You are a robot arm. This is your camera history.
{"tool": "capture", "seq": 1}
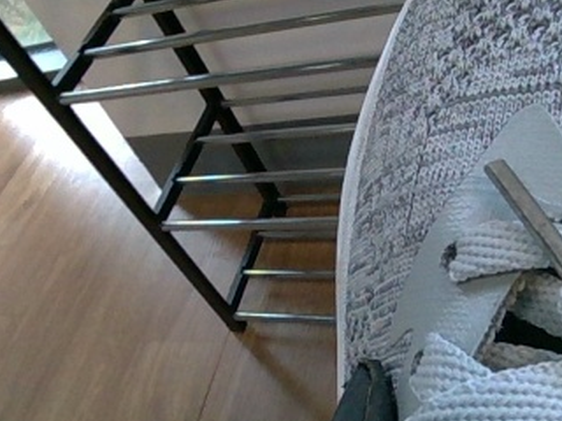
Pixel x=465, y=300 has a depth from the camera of 8cm.
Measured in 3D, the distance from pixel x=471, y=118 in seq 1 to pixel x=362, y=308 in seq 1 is 3cm.
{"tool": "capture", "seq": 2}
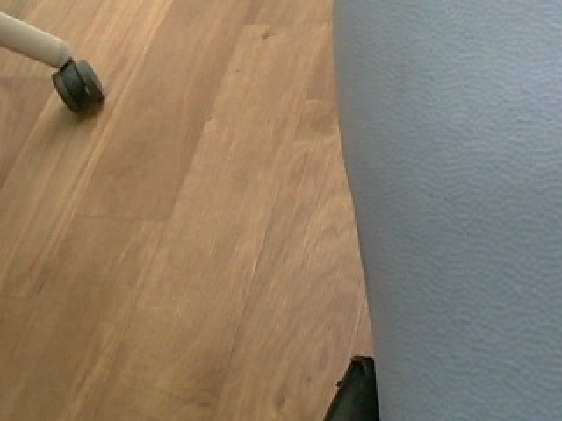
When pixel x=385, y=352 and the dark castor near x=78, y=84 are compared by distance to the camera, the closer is pixel x=385, y=352.
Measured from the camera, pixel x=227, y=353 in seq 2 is 60cm away.
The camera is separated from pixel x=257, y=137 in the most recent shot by 75cm.
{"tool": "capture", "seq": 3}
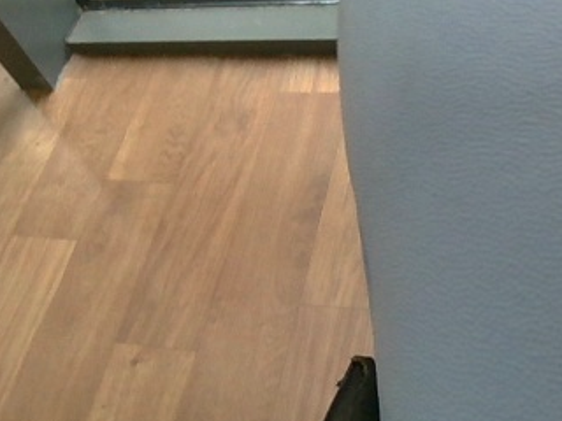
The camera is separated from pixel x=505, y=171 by 7cm.
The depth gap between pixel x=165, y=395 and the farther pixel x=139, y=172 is 22cm.
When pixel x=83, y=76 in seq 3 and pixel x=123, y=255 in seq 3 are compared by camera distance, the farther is pixel x=83, y=76 in seq 3.
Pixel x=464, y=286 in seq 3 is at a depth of 7cm.
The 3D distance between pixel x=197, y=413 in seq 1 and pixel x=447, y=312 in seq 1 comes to 82cm.
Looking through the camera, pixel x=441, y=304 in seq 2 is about 7cm away.
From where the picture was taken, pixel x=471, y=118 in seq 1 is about 10cm away.
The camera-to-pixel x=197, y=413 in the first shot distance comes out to 86cm.
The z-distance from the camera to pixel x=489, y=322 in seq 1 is 8cm.
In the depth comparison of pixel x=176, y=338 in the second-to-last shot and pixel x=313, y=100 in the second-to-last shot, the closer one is pixel x=176, y=338 in the second-to-last shot.
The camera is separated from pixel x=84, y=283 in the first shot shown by 109cm.
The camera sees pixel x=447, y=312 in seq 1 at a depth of 8cm.
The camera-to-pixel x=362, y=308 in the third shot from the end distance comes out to 10cm.
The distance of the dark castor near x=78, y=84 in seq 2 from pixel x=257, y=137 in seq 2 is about 22cm.
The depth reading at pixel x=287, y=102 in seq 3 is 98cm.
